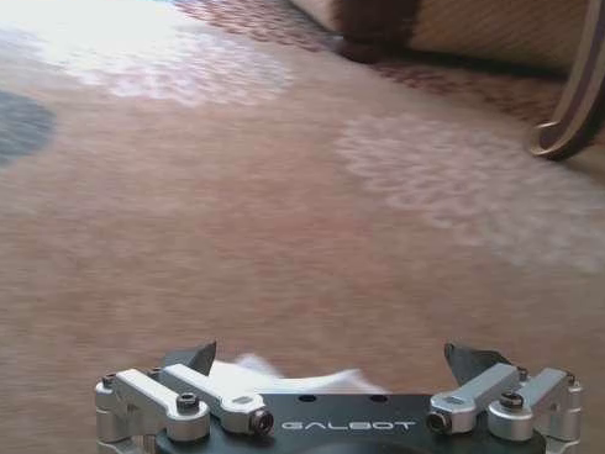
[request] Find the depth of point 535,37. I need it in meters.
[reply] Approx. 1.240 m.
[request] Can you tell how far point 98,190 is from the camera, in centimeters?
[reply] Approx. 49.4 cm.
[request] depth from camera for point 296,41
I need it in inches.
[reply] Approx. 46.2 in.
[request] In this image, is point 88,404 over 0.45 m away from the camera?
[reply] No.
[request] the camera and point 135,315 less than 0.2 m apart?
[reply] No.
